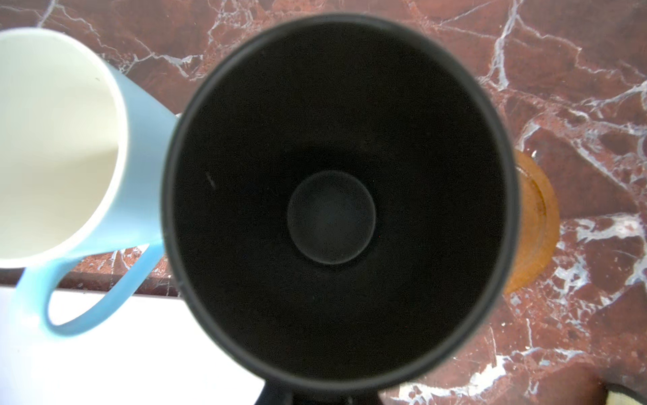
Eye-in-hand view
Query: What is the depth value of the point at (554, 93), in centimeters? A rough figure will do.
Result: 19 centimeters
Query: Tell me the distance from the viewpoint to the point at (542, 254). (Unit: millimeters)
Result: 170 millimeters
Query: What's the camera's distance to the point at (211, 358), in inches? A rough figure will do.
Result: 7 inches
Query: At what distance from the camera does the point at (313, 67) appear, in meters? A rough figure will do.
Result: 0.08 meters
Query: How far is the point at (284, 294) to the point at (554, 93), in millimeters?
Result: 258 millimeters
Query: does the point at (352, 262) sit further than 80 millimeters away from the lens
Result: yes
